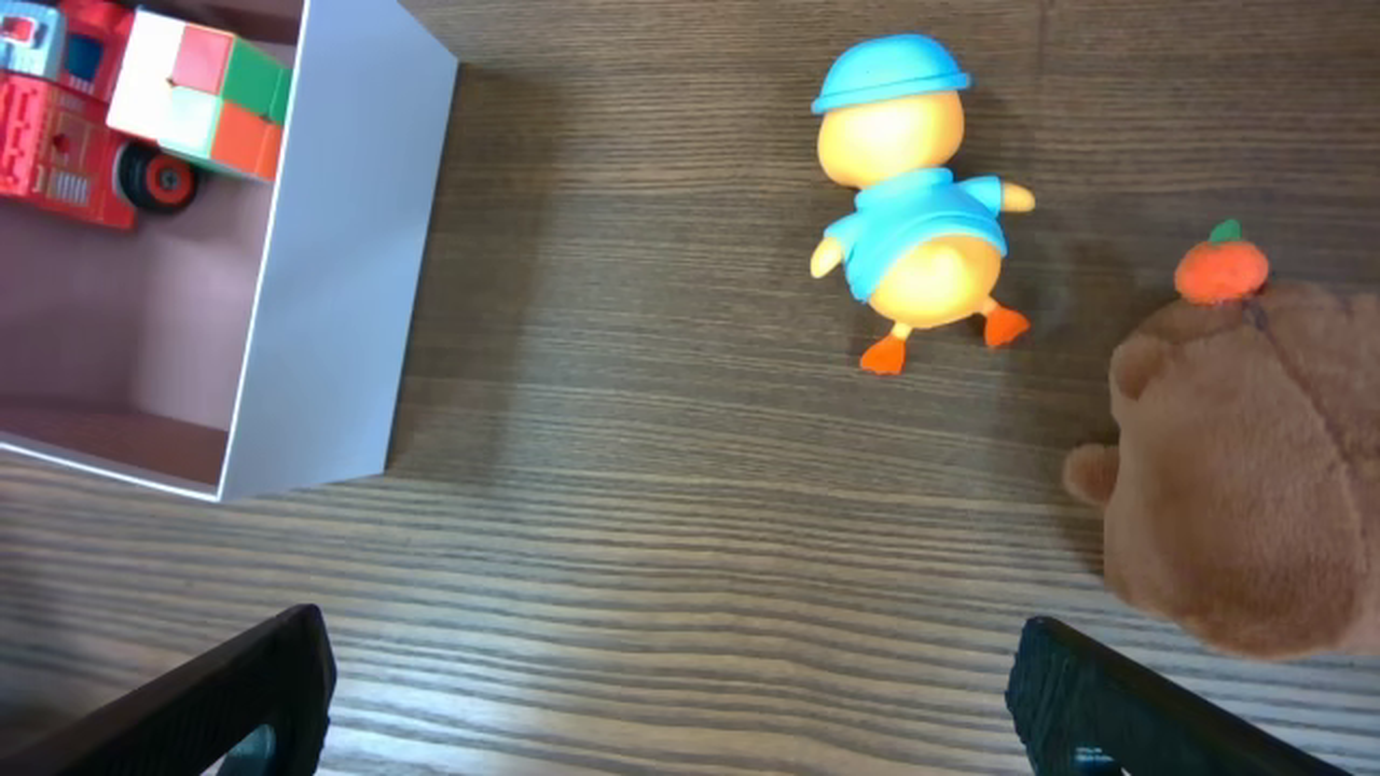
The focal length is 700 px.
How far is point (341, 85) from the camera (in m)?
0.241
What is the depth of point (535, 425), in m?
0.302
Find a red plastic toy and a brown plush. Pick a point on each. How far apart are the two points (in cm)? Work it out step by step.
Red plastic toy: pixel (89, 173), depth ~ 28.8 cm
Brown plush: pixel (1234, 488), depth ~ 19.3 cm
Gap across the image ~ 41.8 cm
Depth gap = 28.8 - 19.3 = 9.5 cm
Distance = sqrt(gap across the image**2 + depth gap**2) = sqrt(41.8**2 + 9.5**2) = 42.9 cm
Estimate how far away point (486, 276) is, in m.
0.307
